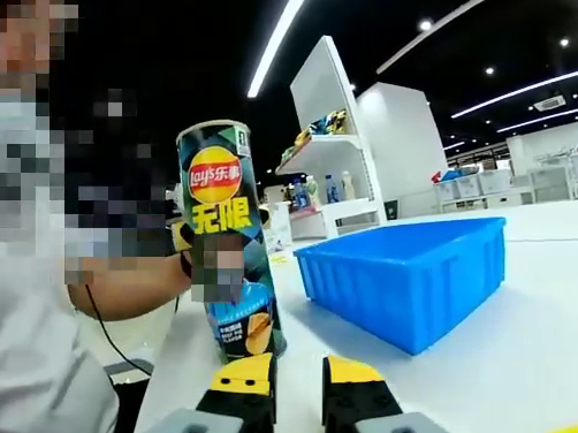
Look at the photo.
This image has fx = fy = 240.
Q1. Is the spot at x=417, y=346 or the spot at x=423, y=156 the nearer one?
A) the spot at x=423, y=156
B) the spot at x=417, y=346
A1. B) the spot at x=417, y=346

Q2. Check whether the distance from the camera to the spot at x=278, y=47 is below 300 cm.
A) No
B) Yes
A2. B) Yes

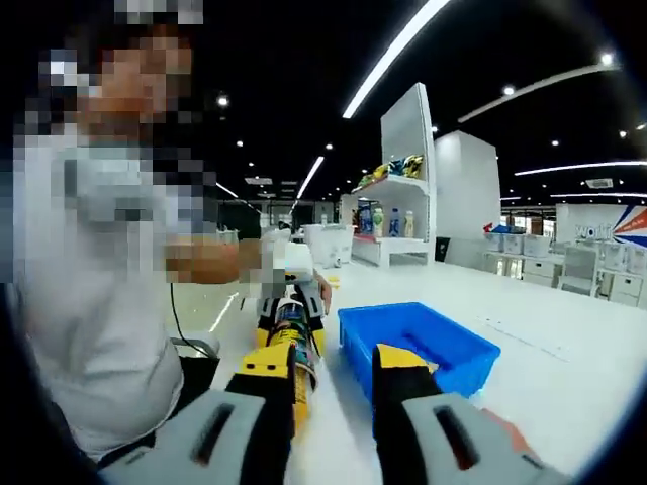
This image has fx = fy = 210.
Q3. Is the spot at x=452, y=141 or the spot at x=434, y=216 the nearer one?
A) the spot at x=452, y=141
B) the spot at x=434, y=216
A3. B) the spot at x=434, y=216

Q4. Check whether the distance from the camera to the spot at x=191, y=396 is below 49 cm.
A) Yes
B) No
A4. A) Yes

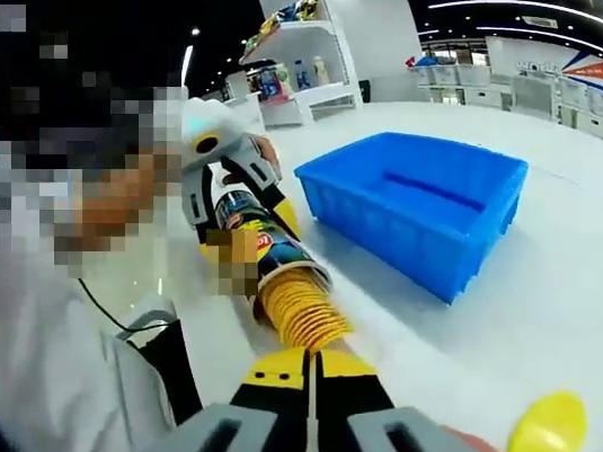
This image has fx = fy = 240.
Q5. Is the spot at x=431, y=340 or the spot at x=401, y=200 the nearer one?
A) the spot at x=431, y=340
B) the spot at x=401, y=200
A5. A) the spot at x=431, y=340

Q6. Check whether the distance from the camera to the spot at x=304, y=169 is below 56 cm.
A) No
B) Yes
A6. B) Yes

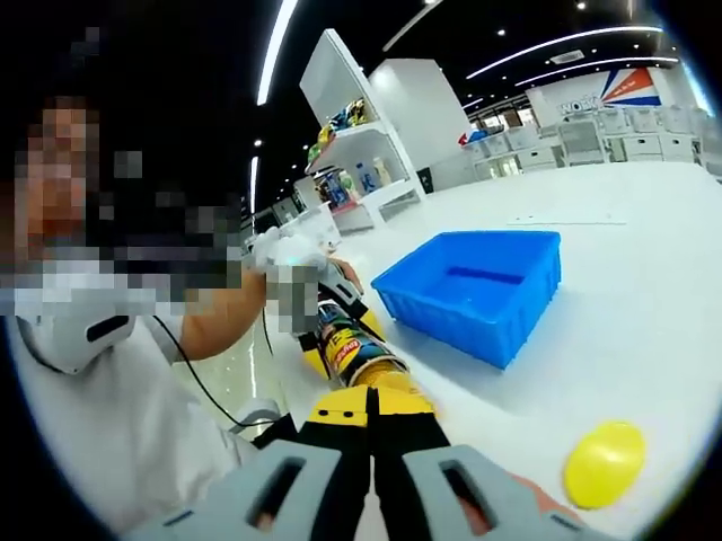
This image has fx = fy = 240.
Q7. Is the spot at x=351, y=139 or the spot at x=411, y=107 the nearer one?
A) the spot at x=351, y=139
B) the spot at x=411, y=107
A7. A) the spot at x=351, y=139

Q8. Check whether the distance from the camera to the spot at x=364, y=87 is below 43 cm.
A) No
B) Yes
A8. A) No

